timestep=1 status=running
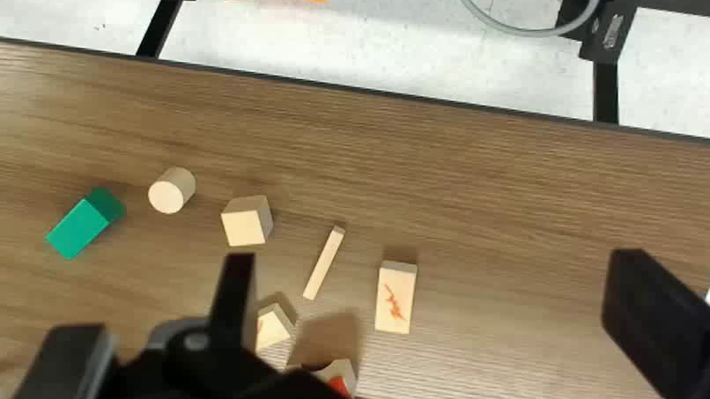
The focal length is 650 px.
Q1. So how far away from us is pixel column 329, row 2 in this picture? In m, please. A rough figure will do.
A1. 1.04 meters.

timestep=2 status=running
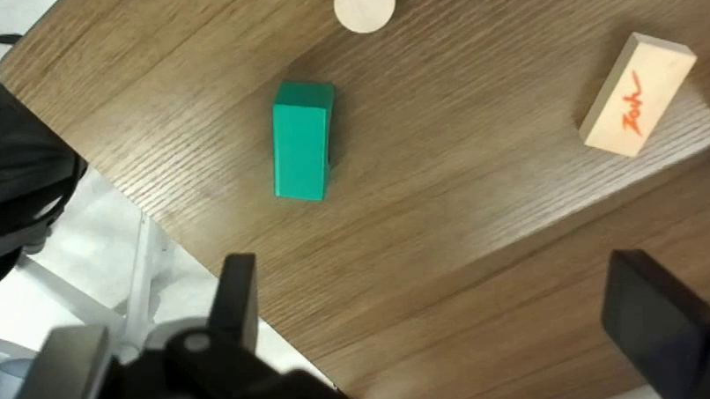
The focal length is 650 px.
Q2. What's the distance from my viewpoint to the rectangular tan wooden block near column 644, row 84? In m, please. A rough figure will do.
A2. 0.33 meters.

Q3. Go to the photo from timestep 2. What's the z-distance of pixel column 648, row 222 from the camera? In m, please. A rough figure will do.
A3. 0.39 meters.

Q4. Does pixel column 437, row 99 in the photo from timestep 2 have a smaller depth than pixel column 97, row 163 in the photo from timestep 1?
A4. Yes.

